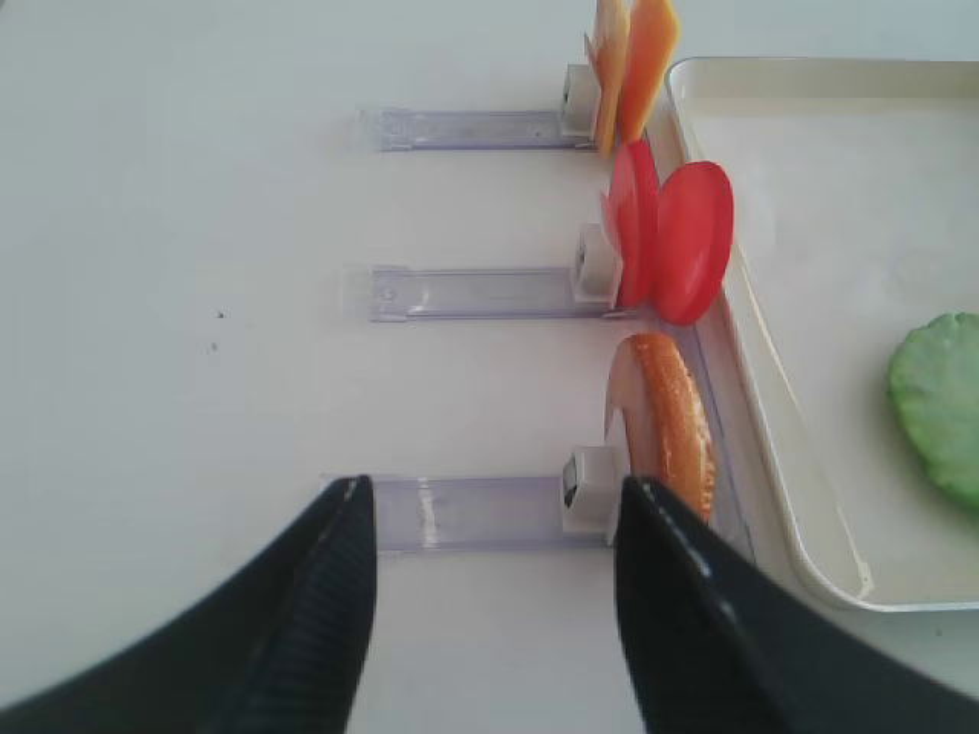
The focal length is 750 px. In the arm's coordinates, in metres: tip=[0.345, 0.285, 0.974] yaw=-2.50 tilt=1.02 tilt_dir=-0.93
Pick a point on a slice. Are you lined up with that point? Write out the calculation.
Slice: pixel (933, 381)
Going straight down, the gripper lands at: (497, 731)
Gap right in the picture ≈ 0.207 m
Gap up in the picture ≈ 0.140 m
Picture right, in the arm's axes = (cos(yaw), sin(yaw)) = (cos(-2.50), sin(-2.50)) = (-0.801, -0.598)
Picture up, in the arm's axes = (-sin(yaw), cos(yaw)) = (0.598, -0.801)
Move = gap right × picture right + gap up × picture up = 0.207 × (-0.801, -0.598) + 0.140 × (0.598, -0.801) = (-0.082, -0.236) m
Target = tip + move = (0.345, 0.285) + (-0.082, -0.236) = (0.263, 0.049) m
Length of the move = √((-0.082)² + (-0.236)²) = 0.250 m
Lined up (within 0.02 m)? 0.250 ≥ 0.02, so no
